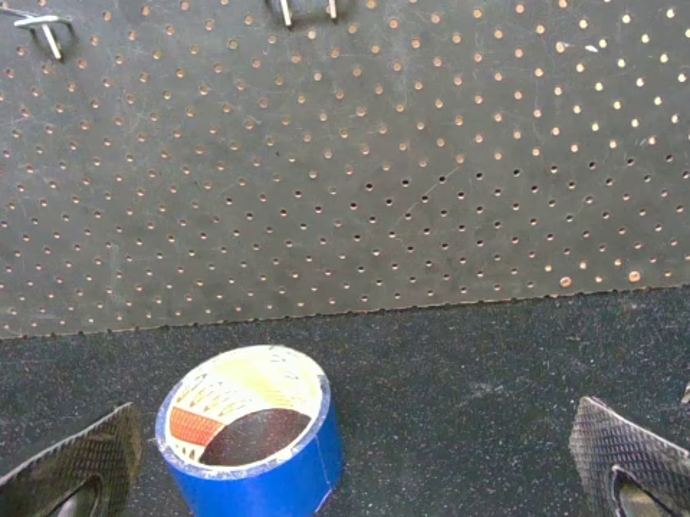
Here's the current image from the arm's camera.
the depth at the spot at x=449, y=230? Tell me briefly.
Looks like 13.7 inches.
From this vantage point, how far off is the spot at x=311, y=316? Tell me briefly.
Roughly 15.2 inches.
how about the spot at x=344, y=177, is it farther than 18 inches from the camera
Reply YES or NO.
NO
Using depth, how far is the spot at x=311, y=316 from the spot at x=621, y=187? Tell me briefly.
I get 9.8 inches.
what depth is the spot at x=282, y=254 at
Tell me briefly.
Roughly 14.4 inches.
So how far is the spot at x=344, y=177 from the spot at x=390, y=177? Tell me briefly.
They're about 1.3 inches apart.
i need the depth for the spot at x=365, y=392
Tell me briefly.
The camera is 12.0 inches from the spot at x=365, y=392.
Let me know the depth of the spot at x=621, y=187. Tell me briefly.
The camera is 12.8 inches from the spot at x=621, y=187.
